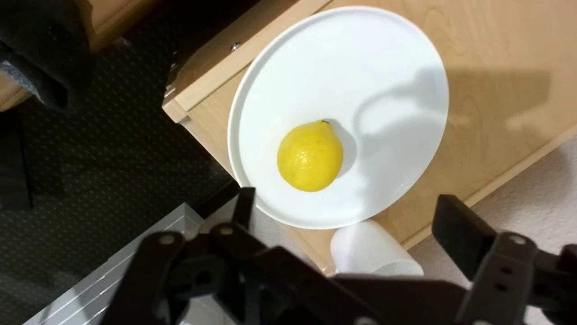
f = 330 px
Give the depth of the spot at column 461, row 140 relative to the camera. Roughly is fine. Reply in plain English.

45 cm, roughly.

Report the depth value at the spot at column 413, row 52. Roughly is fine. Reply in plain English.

It's 36 cm away.

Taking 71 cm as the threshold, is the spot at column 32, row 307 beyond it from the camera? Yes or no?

Yes.

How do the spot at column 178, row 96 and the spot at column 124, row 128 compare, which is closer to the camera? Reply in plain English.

The spot at column 178, row 96, it seems.

